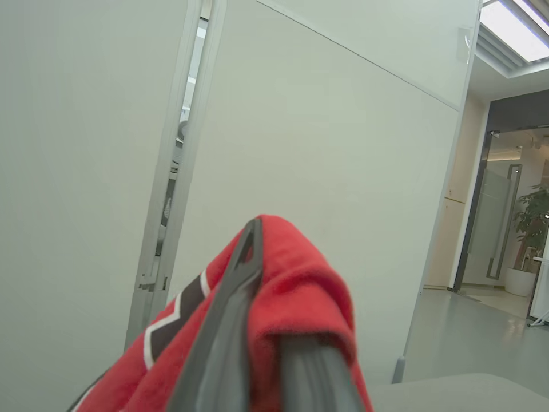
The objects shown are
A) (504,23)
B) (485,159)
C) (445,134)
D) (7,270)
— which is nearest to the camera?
(7,270)

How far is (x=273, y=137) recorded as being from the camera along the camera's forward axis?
74.7cm

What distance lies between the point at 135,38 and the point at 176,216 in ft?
1.324

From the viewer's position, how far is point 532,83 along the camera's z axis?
9.767ft

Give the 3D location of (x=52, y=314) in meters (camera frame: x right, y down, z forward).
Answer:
(-0.481, 0.237, 0.568)

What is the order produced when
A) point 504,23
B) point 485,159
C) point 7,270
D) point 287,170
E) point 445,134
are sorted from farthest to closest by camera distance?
point 485,159 > point 504,23 > point 445,134 > point 287,170 > point 7,270

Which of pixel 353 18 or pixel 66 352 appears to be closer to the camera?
pixel 66 352

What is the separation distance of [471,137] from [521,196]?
1149 millimetres

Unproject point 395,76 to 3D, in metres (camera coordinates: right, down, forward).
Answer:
(0.385, -0.413, 0.907)

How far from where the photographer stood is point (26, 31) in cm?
48.7

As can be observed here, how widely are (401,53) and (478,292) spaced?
3.753 metres

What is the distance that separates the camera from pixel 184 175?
2.166ft

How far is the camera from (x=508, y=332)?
241.6 centimetres

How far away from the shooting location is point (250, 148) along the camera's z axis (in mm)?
723

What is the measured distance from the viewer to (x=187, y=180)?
665mm

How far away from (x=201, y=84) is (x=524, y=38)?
322.8cm

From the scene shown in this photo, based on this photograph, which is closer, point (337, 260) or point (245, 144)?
point (245, 144)

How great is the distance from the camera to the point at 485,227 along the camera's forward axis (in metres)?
3.623

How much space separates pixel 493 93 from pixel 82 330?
444.2 cm

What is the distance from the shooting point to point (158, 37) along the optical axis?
59.5 cm

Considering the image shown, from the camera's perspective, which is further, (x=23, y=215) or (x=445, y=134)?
(x=445, y=134)

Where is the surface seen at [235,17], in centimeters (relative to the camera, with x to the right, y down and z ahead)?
(-9.4, -45.6, 66.3)

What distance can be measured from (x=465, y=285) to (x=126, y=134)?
422.0 cm
